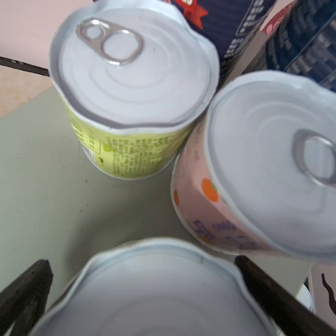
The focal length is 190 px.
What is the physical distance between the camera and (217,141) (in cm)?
7.7

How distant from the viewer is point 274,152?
8.1cm

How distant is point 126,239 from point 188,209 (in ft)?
0.139

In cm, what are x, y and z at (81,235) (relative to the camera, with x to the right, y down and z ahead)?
(-5.3, 3.8, 10.9)

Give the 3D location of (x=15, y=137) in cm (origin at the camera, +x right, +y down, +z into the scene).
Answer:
(-10.6, -1.9, 11.6)

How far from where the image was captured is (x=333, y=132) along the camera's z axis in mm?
89

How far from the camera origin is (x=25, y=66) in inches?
20.43

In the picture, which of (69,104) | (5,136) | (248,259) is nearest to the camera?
(69,104)

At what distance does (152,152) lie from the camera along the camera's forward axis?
0.091 metres

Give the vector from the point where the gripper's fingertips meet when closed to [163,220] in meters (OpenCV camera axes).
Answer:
(0.012, -0.015, 0.028)

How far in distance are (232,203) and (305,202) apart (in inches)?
1.09

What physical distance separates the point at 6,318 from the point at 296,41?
16.4 centimetres

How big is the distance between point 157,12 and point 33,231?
0.133 metres

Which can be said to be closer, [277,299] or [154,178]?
[277,299]

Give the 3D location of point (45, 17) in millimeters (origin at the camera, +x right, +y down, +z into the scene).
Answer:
(-304, -353, 415)

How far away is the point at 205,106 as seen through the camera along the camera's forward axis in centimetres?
8.1

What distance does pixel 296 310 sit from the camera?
69mm

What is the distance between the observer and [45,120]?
0.408 ft

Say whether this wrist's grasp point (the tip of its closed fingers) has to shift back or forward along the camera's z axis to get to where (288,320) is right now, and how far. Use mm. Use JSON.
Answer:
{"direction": "back", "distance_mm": 25}

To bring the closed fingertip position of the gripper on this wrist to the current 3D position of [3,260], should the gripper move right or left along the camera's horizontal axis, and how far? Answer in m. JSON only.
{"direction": "left", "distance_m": 0.077}

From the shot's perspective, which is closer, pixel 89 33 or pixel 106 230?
pixel 89 33

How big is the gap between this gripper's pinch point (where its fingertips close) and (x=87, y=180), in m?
0.060

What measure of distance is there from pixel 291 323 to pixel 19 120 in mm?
173

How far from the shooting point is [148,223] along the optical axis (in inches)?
4.72

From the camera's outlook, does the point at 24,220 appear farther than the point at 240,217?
Yes

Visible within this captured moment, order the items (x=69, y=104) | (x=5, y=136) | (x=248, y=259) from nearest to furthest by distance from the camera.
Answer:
(x=69, y=104)
(x=248, y=259)
(x=5, y=136)

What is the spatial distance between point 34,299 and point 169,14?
14.0 cm
